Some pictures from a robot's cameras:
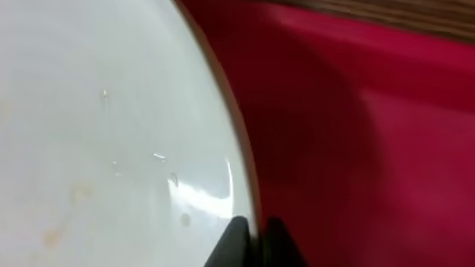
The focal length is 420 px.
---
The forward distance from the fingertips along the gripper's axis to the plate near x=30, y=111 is 1.8 inches.
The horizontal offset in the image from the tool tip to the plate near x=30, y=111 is 2.9 inches to the left.
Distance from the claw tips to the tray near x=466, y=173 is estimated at 2.1 inches.
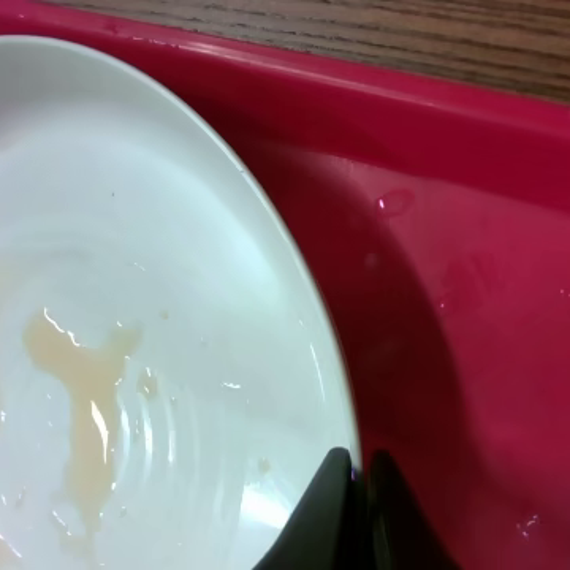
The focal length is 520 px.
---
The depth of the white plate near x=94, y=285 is 5.2 inches.
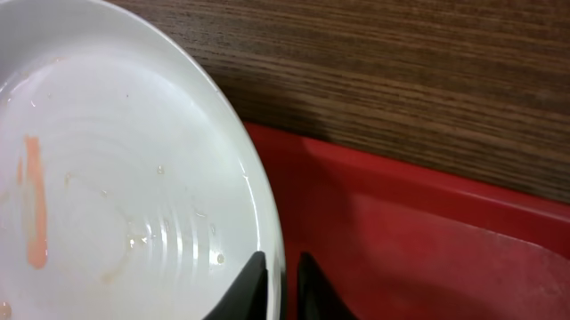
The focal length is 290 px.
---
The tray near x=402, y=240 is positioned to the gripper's right.
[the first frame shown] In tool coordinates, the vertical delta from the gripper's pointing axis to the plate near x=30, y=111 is 0.3 inches up.
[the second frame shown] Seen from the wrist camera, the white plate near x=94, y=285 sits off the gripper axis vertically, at 0.6 inches up.
